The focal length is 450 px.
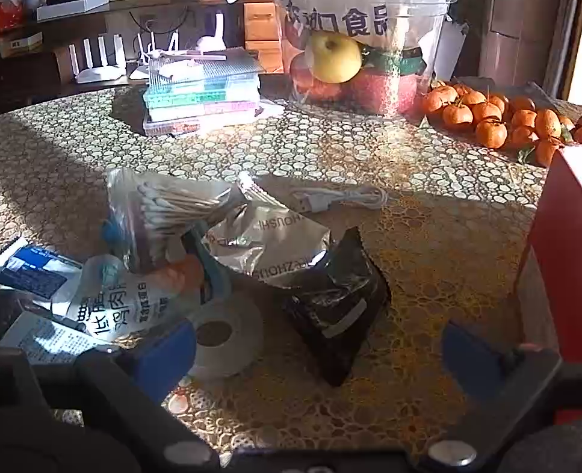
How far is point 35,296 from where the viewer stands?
10.66 inches

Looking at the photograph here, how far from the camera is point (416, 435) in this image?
0.671 ft

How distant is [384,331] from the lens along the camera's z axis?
10.27 inches

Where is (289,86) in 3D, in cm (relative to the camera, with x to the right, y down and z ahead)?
(-0.3, -19.2, 55.8)

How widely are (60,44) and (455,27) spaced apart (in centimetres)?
164.3

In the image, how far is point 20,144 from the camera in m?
0.505

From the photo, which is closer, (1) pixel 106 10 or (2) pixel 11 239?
(2) pixel 11 239

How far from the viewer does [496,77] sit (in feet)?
4.931

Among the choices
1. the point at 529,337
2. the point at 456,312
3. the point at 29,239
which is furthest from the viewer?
the point at 29,239

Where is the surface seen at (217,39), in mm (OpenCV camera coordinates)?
(-293, -755, 1600)

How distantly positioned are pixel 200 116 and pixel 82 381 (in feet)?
1.471

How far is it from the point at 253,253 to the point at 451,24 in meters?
1.527

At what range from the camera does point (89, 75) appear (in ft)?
5.772

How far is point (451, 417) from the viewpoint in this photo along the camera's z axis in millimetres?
210

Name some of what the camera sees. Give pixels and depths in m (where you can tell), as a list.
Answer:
- white cable [338,197]
- black packet [338,309]: 0.230 m
- silver packet [266,245]: 0.267 m

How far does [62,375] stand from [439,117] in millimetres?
507

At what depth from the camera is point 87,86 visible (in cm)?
173.7

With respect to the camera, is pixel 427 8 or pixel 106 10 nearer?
pixel 427 8
